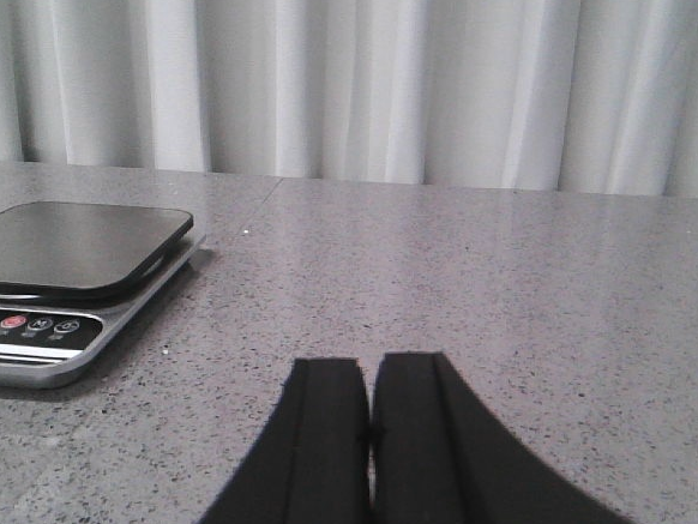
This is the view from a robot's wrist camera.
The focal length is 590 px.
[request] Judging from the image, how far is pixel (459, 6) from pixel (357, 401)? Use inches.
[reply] approx. 26.2 inches
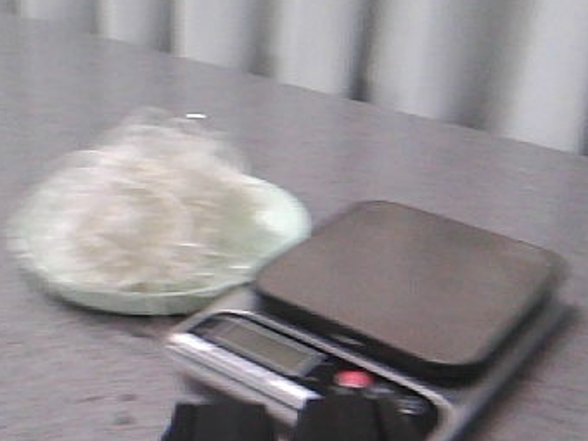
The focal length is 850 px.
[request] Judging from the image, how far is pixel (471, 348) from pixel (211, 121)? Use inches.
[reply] approx. 17.1 inches
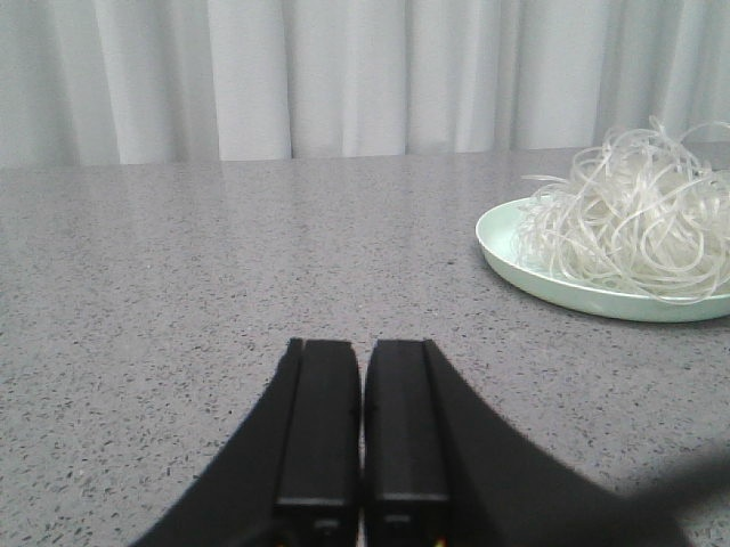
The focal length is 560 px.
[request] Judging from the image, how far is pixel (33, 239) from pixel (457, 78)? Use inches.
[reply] approx. 19.7 inches
